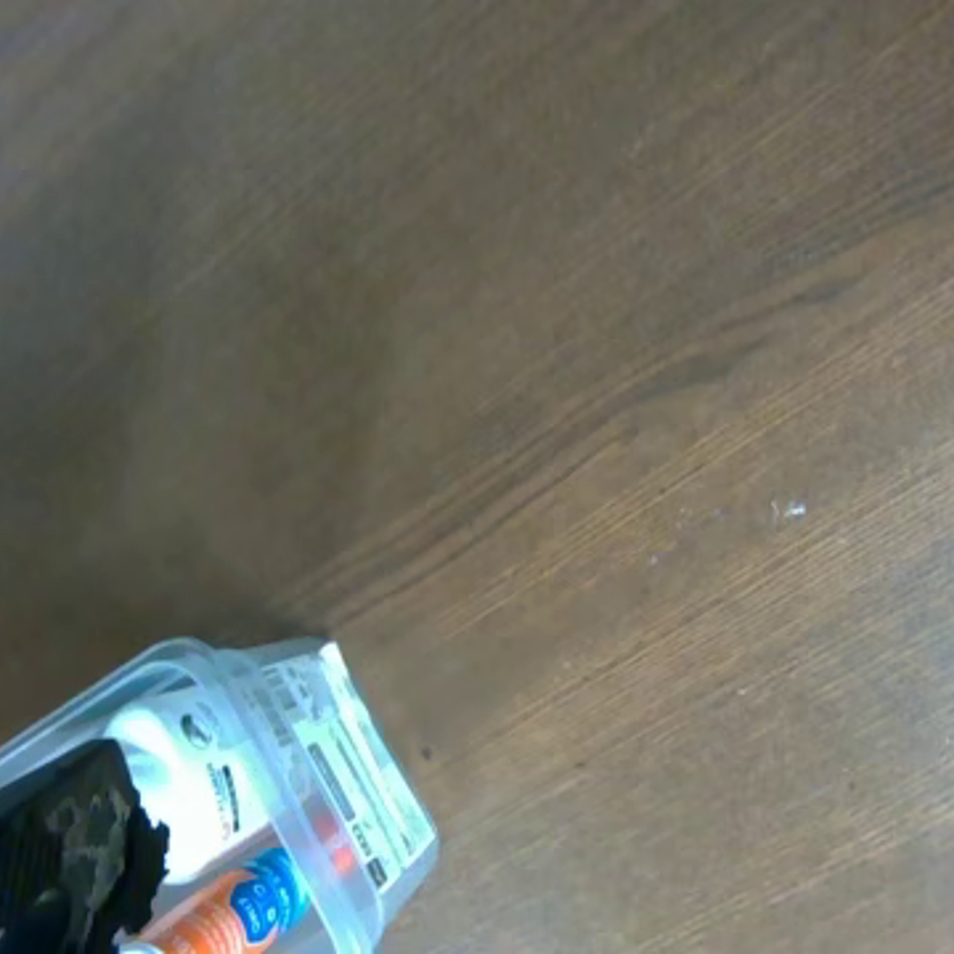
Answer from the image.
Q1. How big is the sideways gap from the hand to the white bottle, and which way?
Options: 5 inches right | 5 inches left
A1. 5 inches left

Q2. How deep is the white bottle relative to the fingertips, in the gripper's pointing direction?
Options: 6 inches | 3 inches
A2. 6 inches

